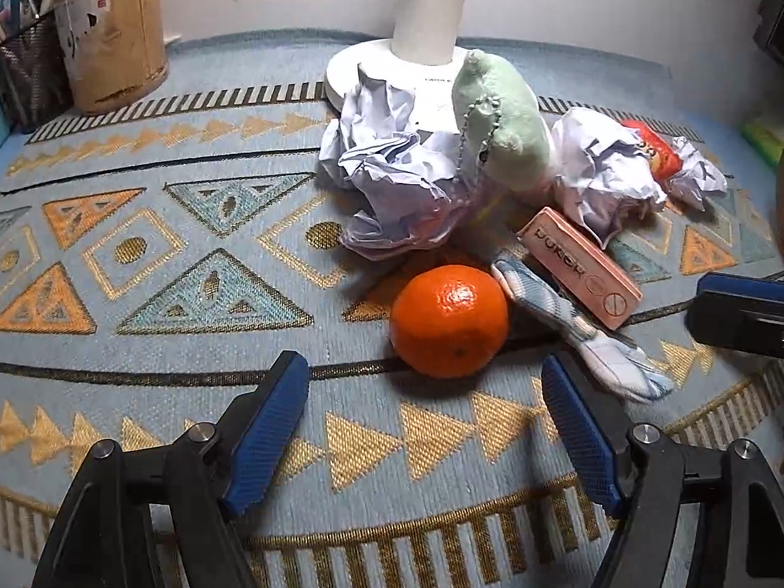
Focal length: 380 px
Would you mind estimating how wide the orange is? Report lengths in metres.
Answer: 0.039
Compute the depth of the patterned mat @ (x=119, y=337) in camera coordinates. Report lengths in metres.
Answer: 0.116
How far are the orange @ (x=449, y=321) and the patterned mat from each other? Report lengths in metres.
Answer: 0.133
